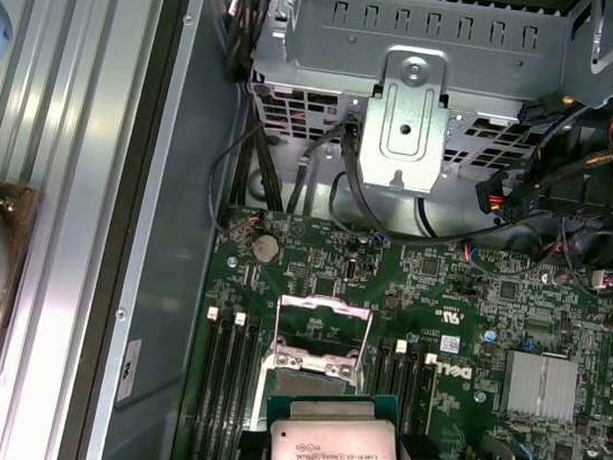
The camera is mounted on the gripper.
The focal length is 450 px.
Figure out whether the spot at pixel column 436, row 255 or the spot at pixel column 597, row 26 is nearer the camera.
Answer:
The spot at pixel column 597, row 26.
please estimate depth for the spot at pixel column 508, row 121
Use cm. A rough figure will do.
Answer:
27 cm.
Camera-to-spot at pixel column 98, row 393 range? Use cm. A rough figure will do.
Answer:
18 cm.
What is the depth separation between the spot at pixel column 132, row 197 and the spot at pixel column 537, row 384, the farther of the two? Use cm. A rough figure will do.
Answer:
12 cm.
